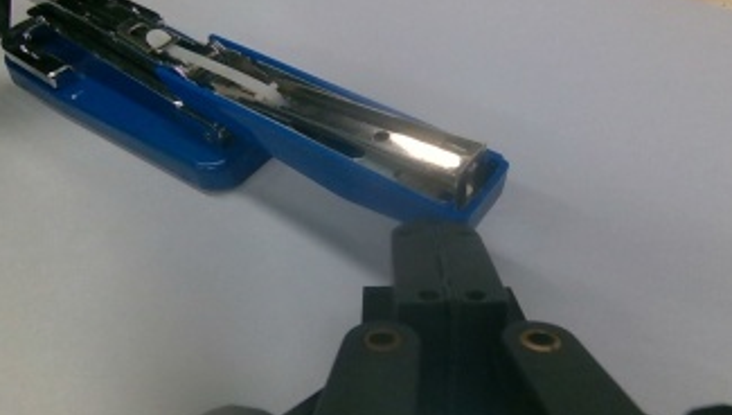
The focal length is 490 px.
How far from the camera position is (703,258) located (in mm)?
141

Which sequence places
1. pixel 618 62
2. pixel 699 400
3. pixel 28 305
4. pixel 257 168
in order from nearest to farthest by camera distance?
pixel 699 400 < pixel 28 305 < pixel 257 168 < pixel 618 62

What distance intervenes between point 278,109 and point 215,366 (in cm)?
7.3

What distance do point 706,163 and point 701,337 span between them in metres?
0.07

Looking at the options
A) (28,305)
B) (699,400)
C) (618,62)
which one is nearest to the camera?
(699,400)

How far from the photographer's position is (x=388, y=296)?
0.08 metres

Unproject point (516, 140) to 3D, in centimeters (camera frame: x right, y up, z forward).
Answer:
(5.5, 2.4, 17.7)

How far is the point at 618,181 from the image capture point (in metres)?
0.16

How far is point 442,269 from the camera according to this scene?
8.3cm

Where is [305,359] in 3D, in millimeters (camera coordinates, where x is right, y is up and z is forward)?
(-16, -40, 129)

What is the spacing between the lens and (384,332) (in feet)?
0.23

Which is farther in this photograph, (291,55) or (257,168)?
(291,55)

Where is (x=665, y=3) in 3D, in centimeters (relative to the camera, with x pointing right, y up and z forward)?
(14.3, 9.7, 23.0)

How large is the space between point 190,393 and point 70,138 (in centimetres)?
11.9

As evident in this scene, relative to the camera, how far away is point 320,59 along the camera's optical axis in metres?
0.21

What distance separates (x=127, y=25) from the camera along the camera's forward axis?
0.18m

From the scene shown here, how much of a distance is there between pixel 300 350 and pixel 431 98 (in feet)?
0.37

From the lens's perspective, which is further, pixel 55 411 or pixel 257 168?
pixel 257 168

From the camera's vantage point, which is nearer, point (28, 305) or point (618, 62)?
point (28, 305)

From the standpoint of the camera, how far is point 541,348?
0.07 m

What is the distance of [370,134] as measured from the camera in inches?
5.09

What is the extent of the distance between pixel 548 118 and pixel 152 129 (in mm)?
144

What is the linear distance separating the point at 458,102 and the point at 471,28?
54 mm
